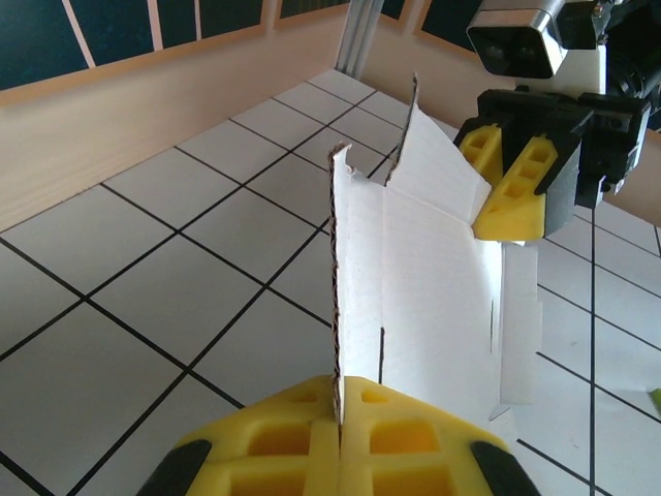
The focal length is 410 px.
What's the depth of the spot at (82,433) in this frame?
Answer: About 249 mm.
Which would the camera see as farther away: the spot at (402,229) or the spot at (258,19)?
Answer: Farther: the spot at (258,19)
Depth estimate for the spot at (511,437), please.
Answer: Looks like 303 mm.
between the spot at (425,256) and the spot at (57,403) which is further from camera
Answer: It would be the spot at (57,403).
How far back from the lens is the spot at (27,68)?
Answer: That's 287 mm.
